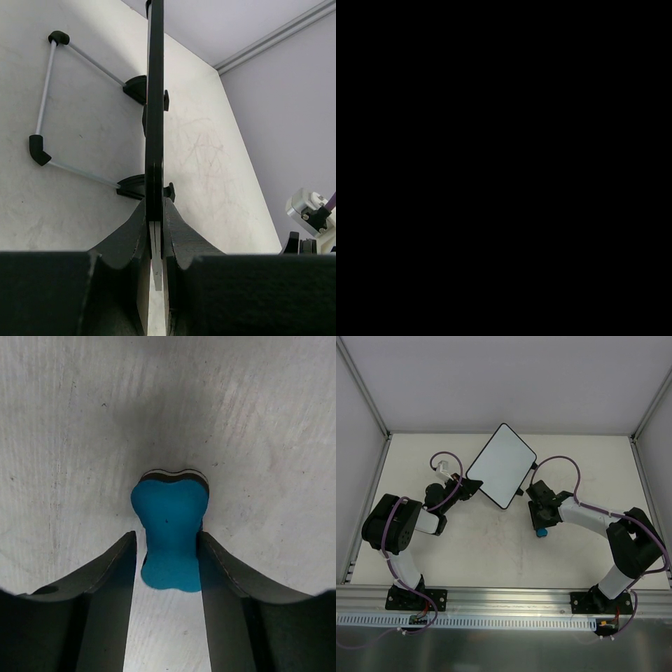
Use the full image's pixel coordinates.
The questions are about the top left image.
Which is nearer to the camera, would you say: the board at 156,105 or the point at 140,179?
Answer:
board at 156,105
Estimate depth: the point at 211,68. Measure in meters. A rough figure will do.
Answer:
0.80
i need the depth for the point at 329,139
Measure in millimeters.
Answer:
724
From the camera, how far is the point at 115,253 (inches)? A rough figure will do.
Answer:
3
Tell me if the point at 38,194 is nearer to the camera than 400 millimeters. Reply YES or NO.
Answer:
YES.
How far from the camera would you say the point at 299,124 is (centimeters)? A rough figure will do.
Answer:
76
